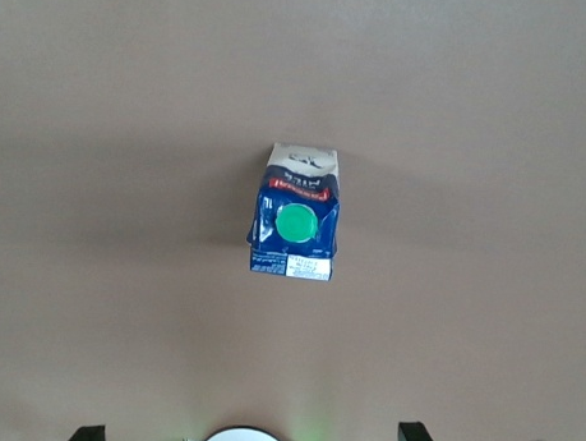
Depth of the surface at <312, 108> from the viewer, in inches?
I'd say 22.9 in.
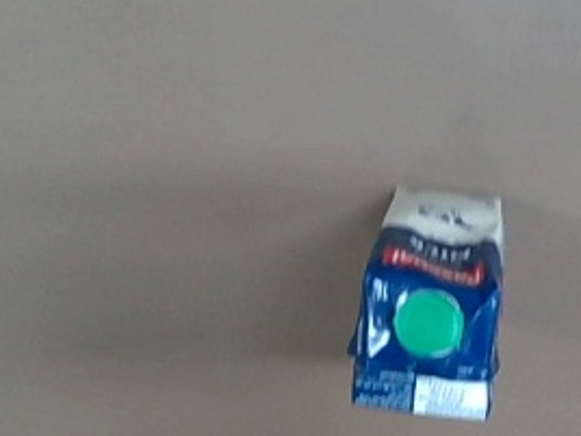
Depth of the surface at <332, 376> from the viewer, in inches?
I'd say 25.0 in.
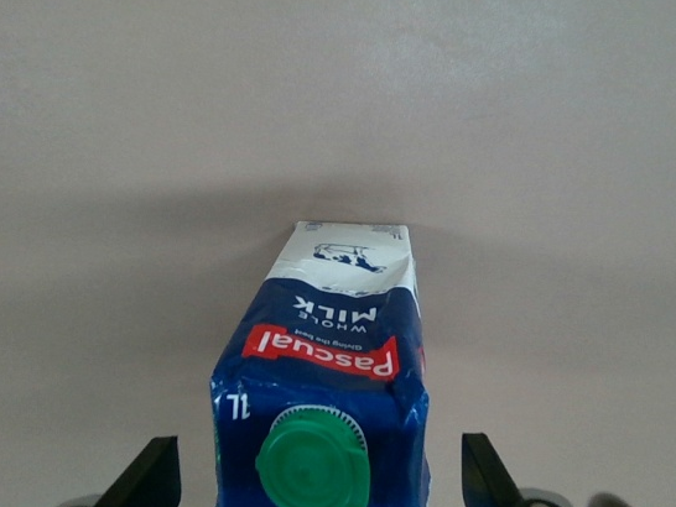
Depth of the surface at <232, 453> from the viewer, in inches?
I'd say 5.9 in.
